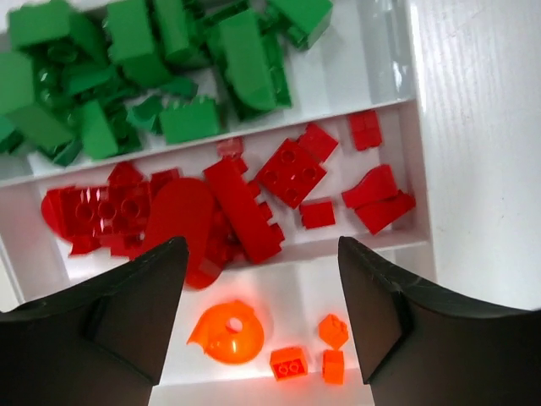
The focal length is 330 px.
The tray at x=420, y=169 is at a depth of 0.179 m.
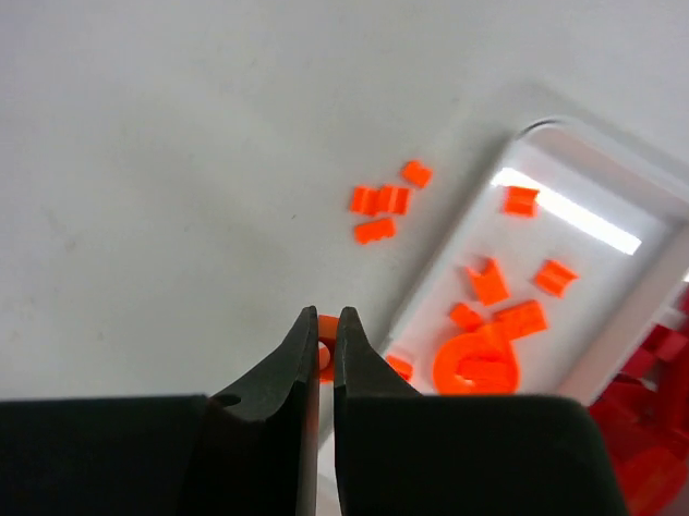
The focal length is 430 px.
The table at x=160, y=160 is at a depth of 0.272 m.
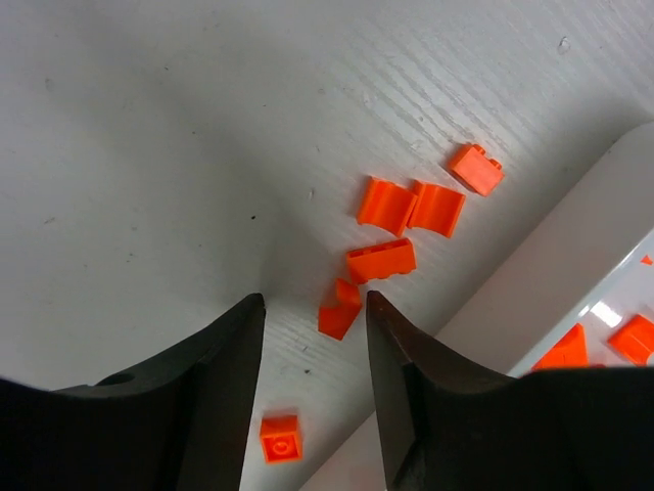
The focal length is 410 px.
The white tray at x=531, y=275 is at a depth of 0.132 m.
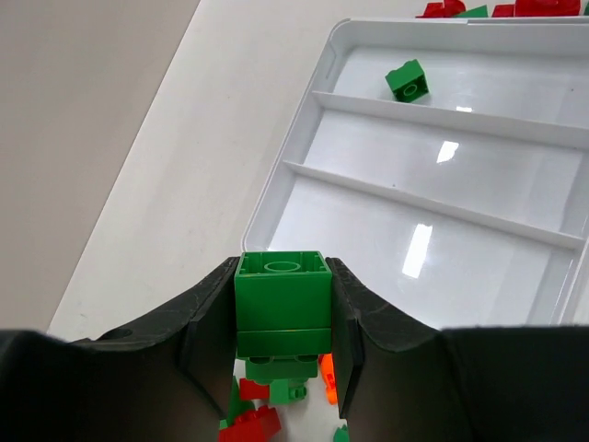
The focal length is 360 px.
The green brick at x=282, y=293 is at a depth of 0.118 m.
